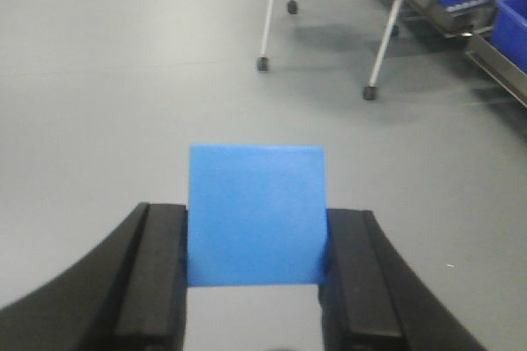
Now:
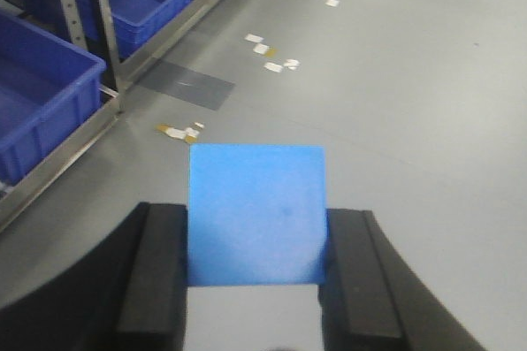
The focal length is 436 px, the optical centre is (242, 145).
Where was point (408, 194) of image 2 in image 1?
[269, 129]
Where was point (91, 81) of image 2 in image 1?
out of view
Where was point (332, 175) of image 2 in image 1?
[202, 128]
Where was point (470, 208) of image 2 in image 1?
[320, 127]
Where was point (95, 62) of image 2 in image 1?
out of view
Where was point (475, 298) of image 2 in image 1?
[336, 195]
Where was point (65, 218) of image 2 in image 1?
out of view
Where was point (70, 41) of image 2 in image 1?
out of view
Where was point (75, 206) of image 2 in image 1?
out of view
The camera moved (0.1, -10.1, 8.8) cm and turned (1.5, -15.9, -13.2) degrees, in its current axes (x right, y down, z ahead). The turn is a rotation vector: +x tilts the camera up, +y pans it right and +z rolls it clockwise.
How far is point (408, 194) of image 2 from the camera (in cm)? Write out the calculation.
Same point in image 1: (269, 129)
Lens distortion: small
Corrected for the turn = (269, 129) rotated by (-1.5, 15.9, 13.2) degrees = (397, 161)
Parallax in y = 161 − 194 = -33 px
Pixels from centre = 161 − 145 = 16 px
Depth = (focal length × move down − pixels from centre × move ahead) ÷ parallax = (436 × (-10.1) − 16 × 8.8) ÷ (-33) = (-4403.6 − 140.8) ÷ (-33) = -4544.4 ÷ (-33) = 137.7 cm
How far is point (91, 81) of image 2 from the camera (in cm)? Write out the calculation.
Same point in image 1: out of view, so can't triangulate
Depth ≈ 122.0 cm
